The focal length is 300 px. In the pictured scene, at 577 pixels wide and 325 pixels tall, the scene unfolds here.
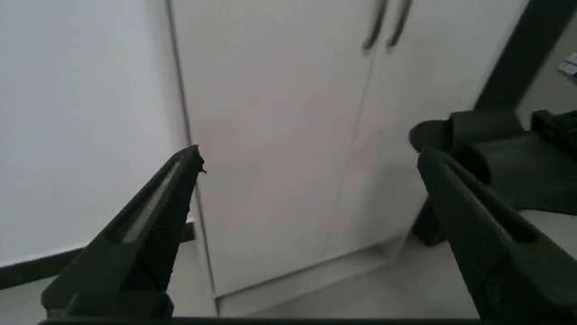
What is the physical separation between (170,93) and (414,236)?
74.2 cm

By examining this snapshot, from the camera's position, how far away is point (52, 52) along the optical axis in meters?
0.391

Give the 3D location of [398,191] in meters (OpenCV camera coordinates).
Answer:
(0.202, 0.045, 0.517)

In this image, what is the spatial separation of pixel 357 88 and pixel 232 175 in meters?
0.174

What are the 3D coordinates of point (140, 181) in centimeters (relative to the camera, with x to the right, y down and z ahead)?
(-27.0, 2.8, 54.7)

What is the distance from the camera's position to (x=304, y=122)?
0.332 m

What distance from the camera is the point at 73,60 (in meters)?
0.404

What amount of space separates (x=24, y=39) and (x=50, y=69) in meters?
0.042

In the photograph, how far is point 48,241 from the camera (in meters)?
0.542

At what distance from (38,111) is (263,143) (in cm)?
35.0

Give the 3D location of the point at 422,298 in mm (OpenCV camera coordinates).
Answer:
(316, 302, 663)

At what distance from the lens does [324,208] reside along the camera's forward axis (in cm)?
45.5

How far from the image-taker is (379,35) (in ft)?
0.998

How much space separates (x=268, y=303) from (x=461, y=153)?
0.495 m

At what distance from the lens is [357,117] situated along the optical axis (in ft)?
1.187

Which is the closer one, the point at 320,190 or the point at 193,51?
the point at 193,51

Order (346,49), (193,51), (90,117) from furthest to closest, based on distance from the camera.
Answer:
(90,117)
(346,49)
(193,51)

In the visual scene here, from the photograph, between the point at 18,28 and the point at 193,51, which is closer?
the point at 193,51

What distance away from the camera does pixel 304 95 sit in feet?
1.017

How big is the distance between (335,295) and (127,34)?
621mm

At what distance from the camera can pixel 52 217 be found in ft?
1.700

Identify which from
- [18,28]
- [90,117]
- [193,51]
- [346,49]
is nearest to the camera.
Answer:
[193,51]

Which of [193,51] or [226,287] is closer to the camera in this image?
[193,51]
